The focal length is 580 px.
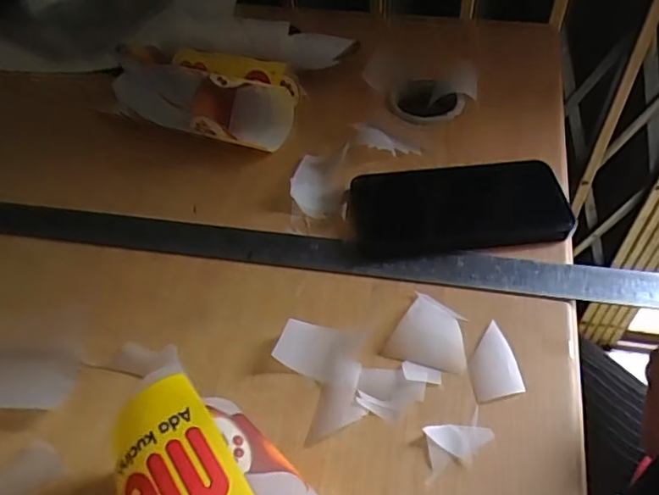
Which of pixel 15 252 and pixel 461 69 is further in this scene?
pixel 461 69

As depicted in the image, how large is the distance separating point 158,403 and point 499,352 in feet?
0.666

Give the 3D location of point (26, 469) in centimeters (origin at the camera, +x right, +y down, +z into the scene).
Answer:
(-17.0, 12.4, 32.3)

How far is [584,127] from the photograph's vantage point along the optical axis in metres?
0.806

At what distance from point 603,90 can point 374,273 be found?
544mm

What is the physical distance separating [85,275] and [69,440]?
0.121 metres

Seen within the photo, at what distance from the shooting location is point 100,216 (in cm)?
43.9

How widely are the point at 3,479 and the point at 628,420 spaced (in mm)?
491

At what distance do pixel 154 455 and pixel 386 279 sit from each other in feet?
0.622

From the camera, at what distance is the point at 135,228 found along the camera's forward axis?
43.4 centimetres

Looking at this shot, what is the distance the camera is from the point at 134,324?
38.4 centimetres

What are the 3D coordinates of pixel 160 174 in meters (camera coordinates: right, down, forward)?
(-0.137, -0.060, 0.468)

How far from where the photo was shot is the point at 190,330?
37.8 cm

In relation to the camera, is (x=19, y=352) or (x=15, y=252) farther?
(x=15, y=252)

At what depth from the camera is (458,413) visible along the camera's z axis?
0.333 meters

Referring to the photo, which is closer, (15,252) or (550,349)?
(550,349)

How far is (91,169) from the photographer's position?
1.623 ft

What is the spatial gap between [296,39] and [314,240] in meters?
0.211

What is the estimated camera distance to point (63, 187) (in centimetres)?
49.1

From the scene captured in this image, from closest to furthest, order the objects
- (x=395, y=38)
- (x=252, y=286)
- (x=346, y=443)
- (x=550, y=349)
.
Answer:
(x=346, y=443) < (x=550, y=349) < (x=252, y=286) < (x=395, y=38)

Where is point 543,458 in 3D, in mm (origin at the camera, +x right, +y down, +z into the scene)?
(116, 114, 312)

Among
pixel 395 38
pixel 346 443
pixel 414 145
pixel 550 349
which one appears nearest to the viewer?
pixel 346 443

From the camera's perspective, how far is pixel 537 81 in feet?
2.109
